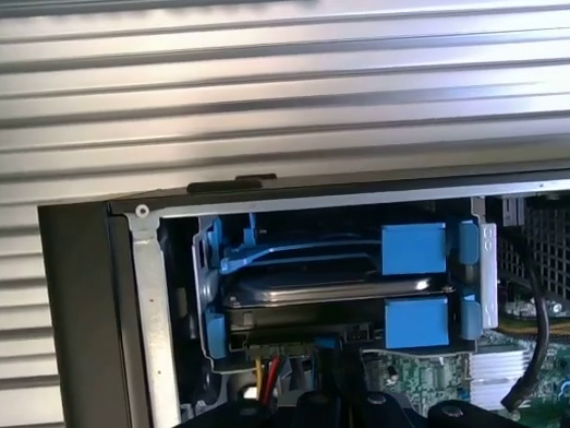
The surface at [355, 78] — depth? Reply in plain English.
From the look of it, the surface at [355, 78] is 32.2 cm from the camera.

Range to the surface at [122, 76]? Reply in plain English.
The surface at [122, 76] appears at a camera distance of 32.6 cm.

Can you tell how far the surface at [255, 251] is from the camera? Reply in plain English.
The camera sees the surface at [255, 251] at a depth of 19.6 cm.

